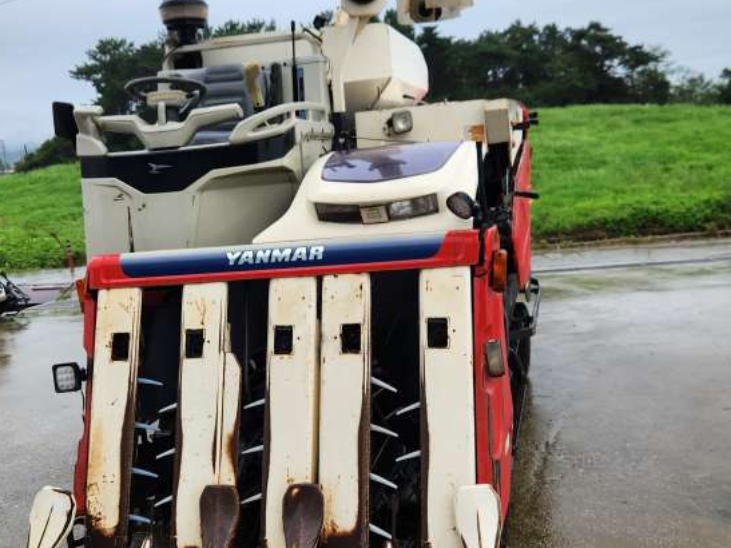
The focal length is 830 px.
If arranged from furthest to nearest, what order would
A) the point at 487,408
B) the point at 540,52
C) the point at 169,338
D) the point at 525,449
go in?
the point at 540,52, the point at 525,449, the point at 169,338, the point at 487,408

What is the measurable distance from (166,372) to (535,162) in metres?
18.9

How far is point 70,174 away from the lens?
107 feet

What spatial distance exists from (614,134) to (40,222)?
55.7ft

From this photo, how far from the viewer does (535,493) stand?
4.11 metres

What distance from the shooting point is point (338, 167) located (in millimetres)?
4123

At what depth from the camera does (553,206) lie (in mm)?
16629

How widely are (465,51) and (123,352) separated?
4164 centimetres

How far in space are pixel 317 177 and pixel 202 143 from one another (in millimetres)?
887

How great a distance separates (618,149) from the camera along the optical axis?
74.0ft

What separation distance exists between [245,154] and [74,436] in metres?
2.46

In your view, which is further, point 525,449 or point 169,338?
point 525,449

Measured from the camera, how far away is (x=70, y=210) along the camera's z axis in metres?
24.3

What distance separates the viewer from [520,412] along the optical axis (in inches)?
206

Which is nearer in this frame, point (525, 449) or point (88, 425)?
point (88, 425)

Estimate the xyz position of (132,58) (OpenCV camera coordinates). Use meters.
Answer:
(-11.26, -10.44, 40.34)

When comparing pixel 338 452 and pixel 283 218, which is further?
pixel 283 218

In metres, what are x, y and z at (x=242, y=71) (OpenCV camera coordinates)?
(-0.80, -1.31, 5.42)

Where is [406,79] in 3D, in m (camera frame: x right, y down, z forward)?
(0.32, -1.51, 6.49)

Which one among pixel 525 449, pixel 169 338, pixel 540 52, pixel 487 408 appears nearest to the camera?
pixel 487 408

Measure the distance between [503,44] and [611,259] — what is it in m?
33.9

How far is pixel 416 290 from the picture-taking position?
3690mm

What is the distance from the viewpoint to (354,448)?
3.20 m
